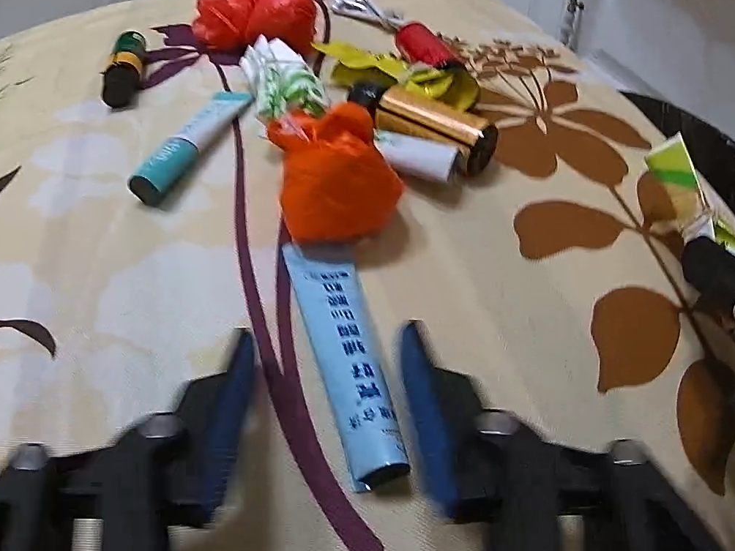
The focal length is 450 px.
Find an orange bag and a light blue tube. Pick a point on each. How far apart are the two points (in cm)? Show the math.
Orange bag: at (336, 184), depth ≈ 13.8 cm
Light blue tube: at (343, 360), depth ≈ 11.5 cm
Offset in the image plane ≈ 4.8 cm
Depth offset = 13.8 - 11.5 = 2.3 cm
Total distance = √(offset in the image plane² + depth offset²) = √(4.8² + 2.3²) = 5.3 cm
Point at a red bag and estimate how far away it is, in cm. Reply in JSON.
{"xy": [255, 16], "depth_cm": 24.8}
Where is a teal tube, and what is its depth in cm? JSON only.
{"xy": [186, 148], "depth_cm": 18.6}
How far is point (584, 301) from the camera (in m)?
0.141
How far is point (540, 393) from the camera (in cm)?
11.8
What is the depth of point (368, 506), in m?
0.098
